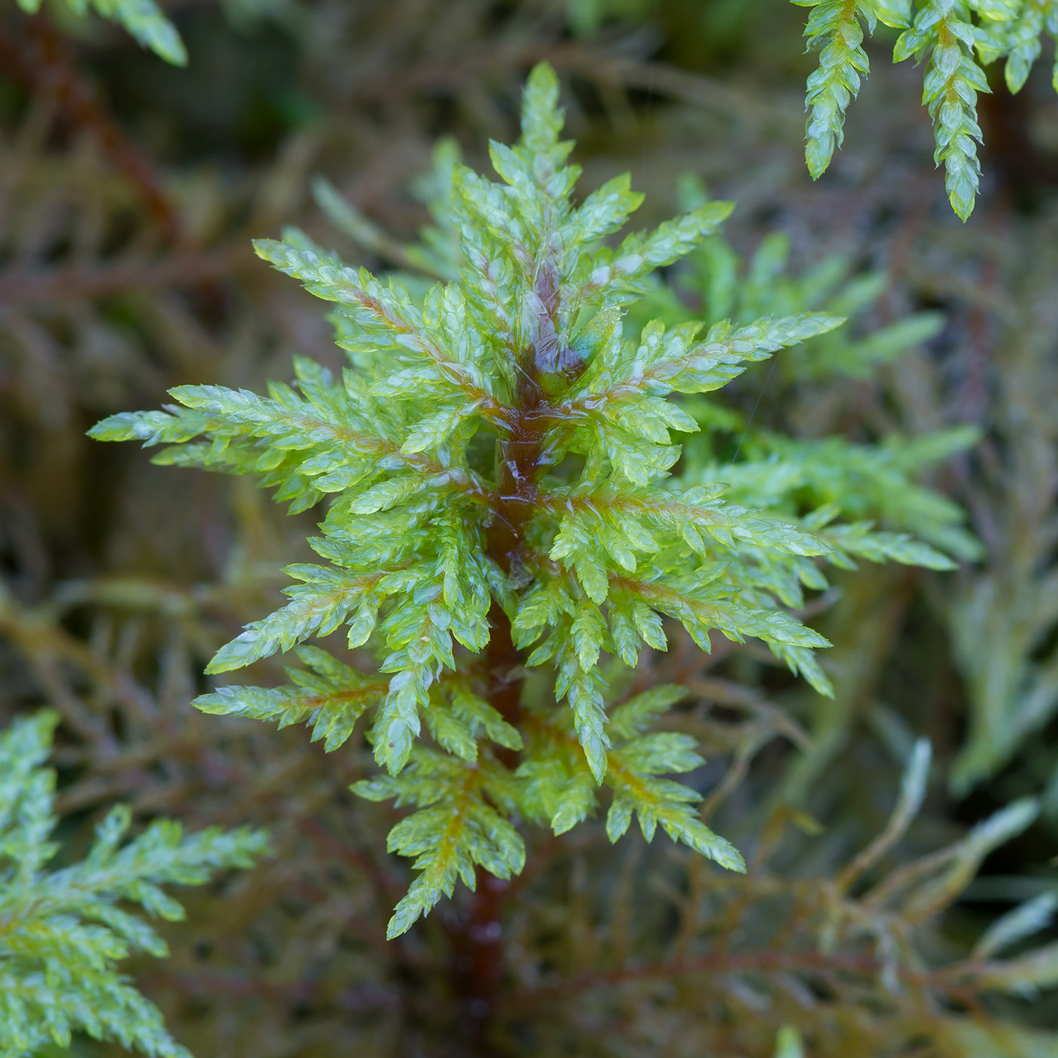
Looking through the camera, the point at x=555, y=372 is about 5 cm away.
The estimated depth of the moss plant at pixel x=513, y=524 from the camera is 5 cm.
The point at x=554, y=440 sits 5 cm from the camera.
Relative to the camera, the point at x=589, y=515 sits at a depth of 5 cm.
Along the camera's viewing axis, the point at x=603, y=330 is 5 cm out.
